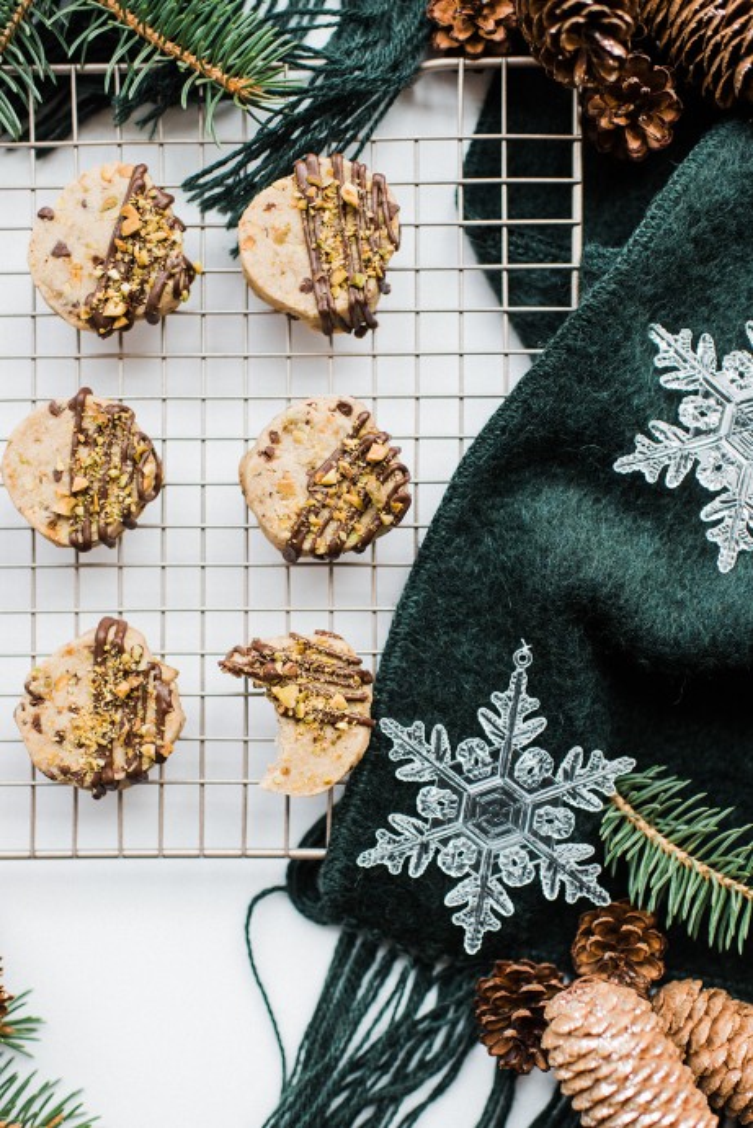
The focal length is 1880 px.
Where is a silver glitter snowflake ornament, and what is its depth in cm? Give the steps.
Location: (495, 810)
Edges: (453, 921), (531, 656)
Apparent size = sqrt((531 - 453)**2 + (921 - 656)**2) = 276 px
Physical size ~ 8.8 cm
Depth = focal length * physical size / apparent size = 1880 * 8.8 / 276 = 59.9 cm
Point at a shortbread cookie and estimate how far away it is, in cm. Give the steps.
Location: (100, 710)
Edges: (53, 778), (146, 641)
Apparent size = sqrt((146 - 53)**2 + (778 - 641)**2) = 166 px
Physical size ~ 5.1 cm
Depth = focal length * physical size / apparent size = 1880 * 5.1 / 166 = 57.8 cm
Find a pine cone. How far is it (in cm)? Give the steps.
Location: (619, 1060)
Edges: (556, 998), (709, 1127)
Apparent size = sqrt((709 - 556)**2 + (1127 - 998)**2) = 200 px
Physical size ~ 6.0 cm
Depth = focal length * physical size / apparent size = 1880 * 6.0 / 200 = 56.4 cm
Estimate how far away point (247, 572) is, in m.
0.608
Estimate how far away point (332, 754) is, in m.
0.583
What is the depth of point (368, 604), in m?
0.612
